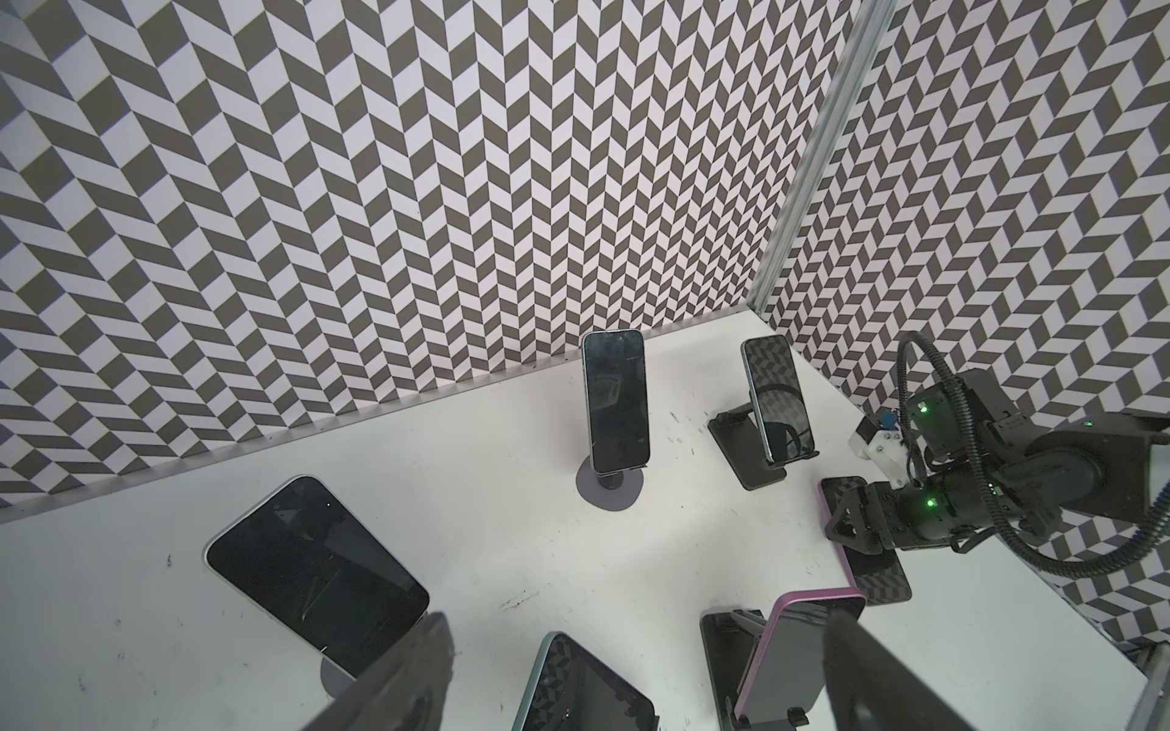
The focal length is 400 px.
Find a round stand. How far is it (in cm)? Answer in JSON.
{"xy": [607, 491], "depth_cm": 50.8}
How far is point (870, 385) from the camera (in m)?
0.743
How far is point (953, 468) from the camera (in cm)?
39.7
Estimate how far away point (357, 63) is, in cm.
34.2
